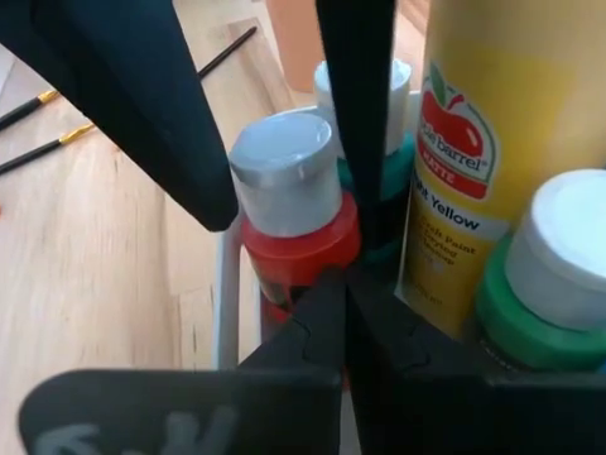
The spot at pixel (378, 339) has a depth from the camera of 2.7 inches.
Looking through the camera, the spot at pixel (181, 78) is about 3.3 inches away.
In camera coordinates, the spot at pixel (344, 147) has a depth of 2.8 inches.
